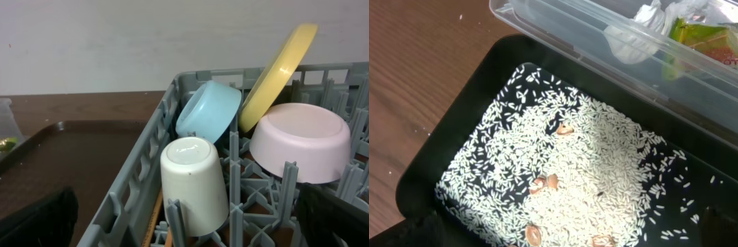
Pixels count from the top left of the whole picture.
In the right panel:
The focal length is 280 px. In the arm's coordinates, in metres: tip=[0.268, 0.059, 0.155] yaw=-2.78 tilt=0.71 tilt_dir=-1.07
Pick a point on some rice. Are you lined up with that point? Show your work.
Rice: pixel (584, 174)
Where the gripper would land if it went straight down: (587, 205)
Error right in the image ≈ -0.004 m
Error up in the image ≈ 0.027 m
Image right, in the arm's axes = (cos(yaw), sin(yaw)) = (cos(-2.78), sin(-2.78)) = (-0.935, -0.354)
Image up, in the arm's axes = (-sin(yaw), cos(yaw)) = (0.354, -0.935)
Move = error right × image right + error up × image up = -0.004 × (-0.935, -0.354) + 0.027 × (0.354, -0.935) = (0.013, -0.024) m
New position = tip + move = (0.268, 0.059) + (0.013, -0.024) = (0.281, 0.035) m
Length of the move = √(0.013² + (-0.024)²) = 0.027 m
Lined up (within 0.02 m)? 0.027 ≥ 0.02, so no
